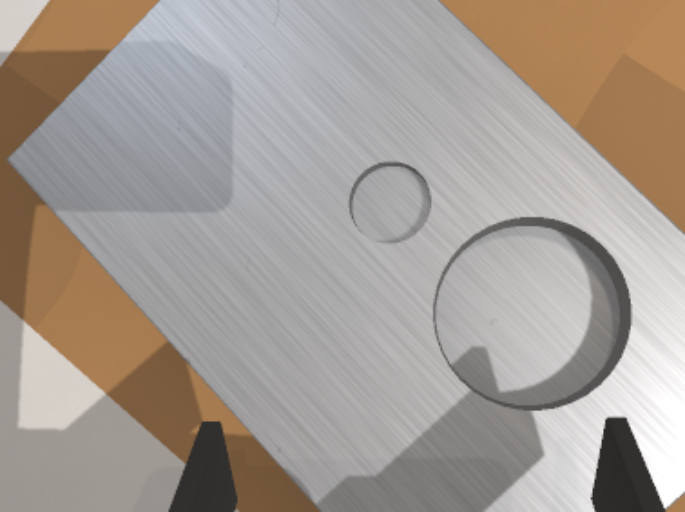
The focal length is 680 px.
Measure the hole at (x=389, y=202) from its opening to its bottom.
Approximately 4mm.
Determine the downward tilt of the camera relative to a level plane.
Approximately 77 deg.
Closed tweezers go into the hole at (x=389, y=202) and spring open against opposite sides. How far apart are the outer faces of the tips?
Approximately 18mm.
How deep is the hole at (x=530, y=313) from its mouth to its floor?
Approximately 11mm.
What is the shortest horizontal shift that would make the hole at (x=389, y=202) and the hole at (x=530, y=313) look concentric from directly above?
Approximately 37mm.
